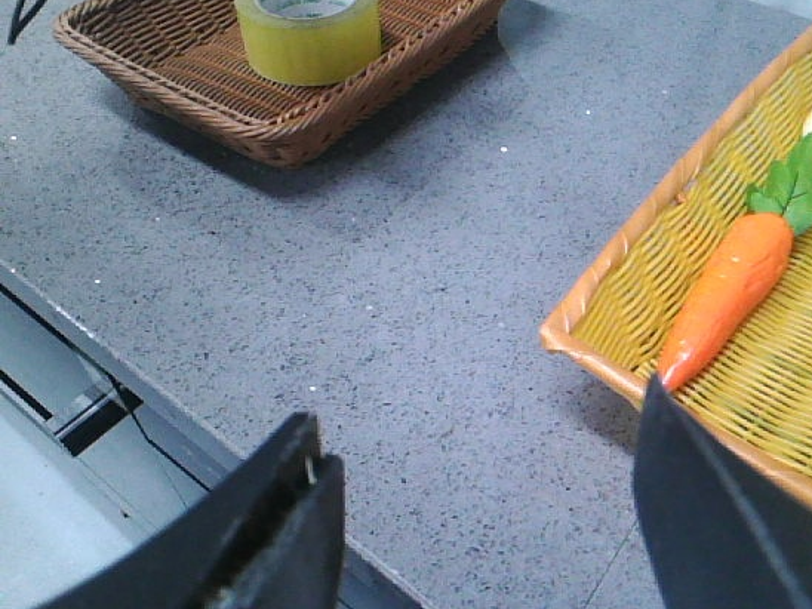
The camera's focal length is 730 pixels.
For the shortest reach from an image edge to the toy carrot, should the arm enter from the left or right edge?
(A) left
(B) right
Answer: B
Is the toy carrot inside a full-height crop that spans from the image's left edge to the gripper?
(A) no
(B) yes
Answer: A
